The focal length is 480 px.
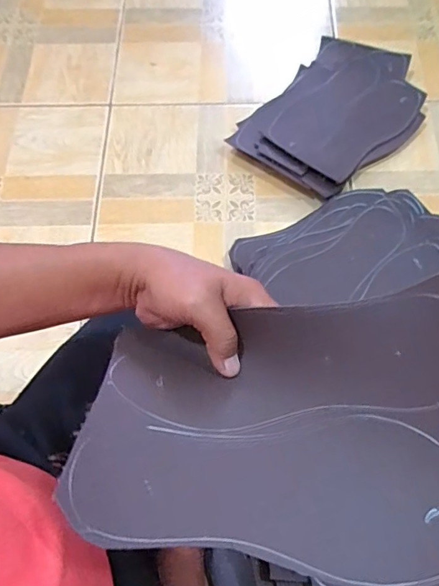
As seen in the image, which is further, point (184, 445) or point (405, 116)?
point (405, 116)

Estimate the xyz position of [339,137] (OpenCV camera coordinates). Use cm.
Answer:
(20.1, -24.8, 79.5)

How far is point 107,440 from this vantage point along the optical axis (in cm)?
30.4

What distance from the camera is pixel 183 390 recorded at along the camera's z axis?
0.34m

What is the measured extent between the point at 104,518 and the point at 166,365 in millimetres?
118

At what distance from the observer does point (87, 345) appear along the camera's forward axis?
53.5 cm

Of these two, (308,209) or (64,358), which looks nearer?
(64,358)

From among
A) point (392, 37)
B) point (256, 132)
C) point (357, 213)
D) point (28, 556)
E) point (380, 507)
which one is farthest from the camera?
point (392, 37)

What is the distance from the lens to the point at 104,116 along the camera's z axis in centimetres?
89.1

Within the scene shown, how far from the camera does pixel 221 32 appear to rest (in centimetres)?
95.9

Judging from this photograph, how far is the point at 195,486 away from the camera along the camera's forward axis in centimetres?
29.3

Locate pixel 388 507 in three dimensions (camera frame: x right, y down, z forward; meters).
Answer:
(0.102, 0.129, 0.268)

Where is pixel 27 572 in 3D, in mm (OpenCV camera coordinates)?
(-114, 169, 292)

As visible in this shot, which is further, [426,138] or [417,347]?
[426,138]

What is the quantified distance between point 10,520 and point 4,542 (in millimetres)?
15

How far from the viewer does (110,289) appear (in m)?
0.38

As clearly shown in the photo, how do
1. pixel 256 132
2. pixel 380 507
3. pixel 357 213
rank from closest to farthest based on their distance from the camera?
pixel 380 507
pixel 357 213
pixel 256 132

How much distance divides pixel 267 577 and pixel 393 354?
12.54 inches

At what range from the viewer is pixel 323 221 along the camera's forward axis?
0.72m

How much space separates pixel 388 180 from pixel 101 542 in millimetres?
688

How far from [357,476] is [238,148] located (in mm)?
630

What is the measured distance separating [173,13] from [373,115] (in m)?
0.45

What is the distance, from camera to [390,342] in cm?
30.0
